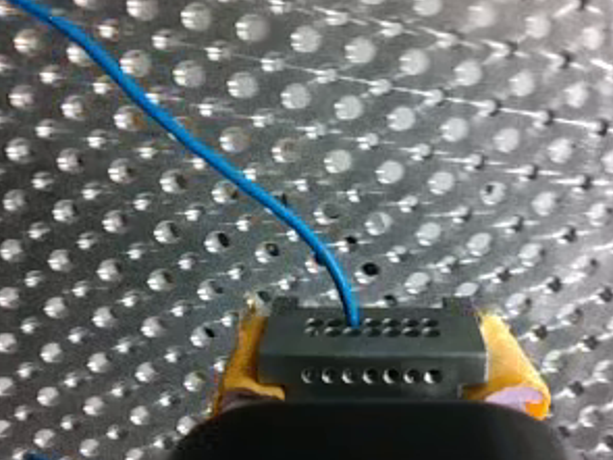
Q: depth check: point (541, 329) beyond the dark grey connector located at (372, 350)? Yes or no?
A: yes
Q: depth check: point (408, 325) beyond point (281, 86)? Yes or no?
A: no
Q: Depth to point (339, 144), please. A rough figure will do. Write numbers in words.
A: twenty-three centimetres
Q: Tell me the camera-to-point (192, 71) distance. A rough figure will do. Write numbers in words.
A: twenty-four centimetres
